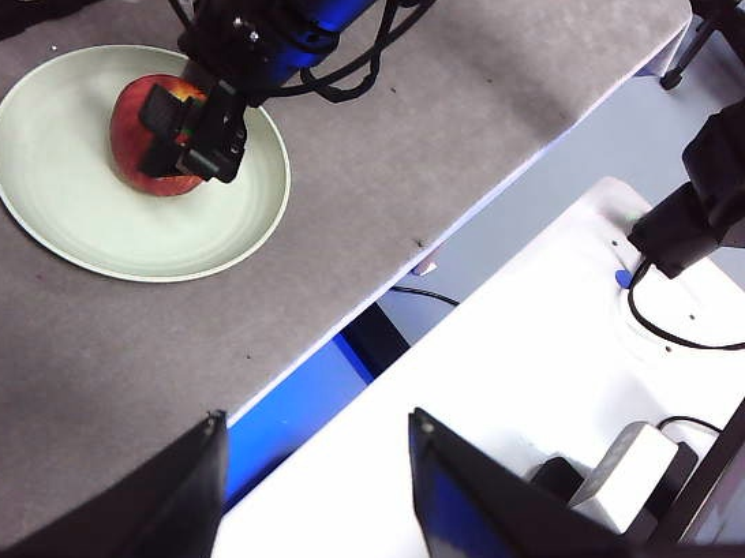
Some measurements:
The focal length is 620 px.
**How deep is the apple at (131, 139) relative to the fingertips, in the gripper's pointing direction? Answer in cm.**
30.1 cm forward.

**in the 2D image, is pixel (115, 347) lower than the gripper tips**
No.

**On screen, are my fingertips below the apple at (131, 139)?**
Yes.

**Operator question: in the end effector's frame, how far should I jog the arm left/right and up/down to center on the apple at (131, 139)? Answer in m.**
It's 0.121 m to the left and 0.031 m up.

